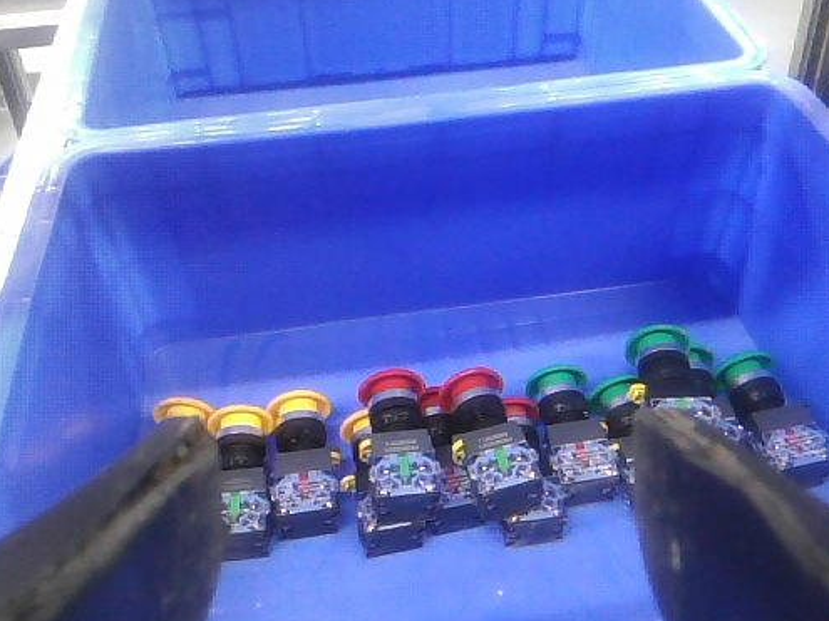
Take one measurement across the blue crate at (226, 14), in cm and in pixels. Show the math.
Actual span ≈ 43.1 cm
Edge pixels: (83, 24), (721, 1)
Span in the image = √((721 − 83)² + (24 − 1)²) = 638 px
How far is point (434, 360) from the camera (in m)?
0.536
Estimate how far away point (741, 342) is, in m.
0.541
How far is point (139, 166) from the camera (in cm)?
45.0
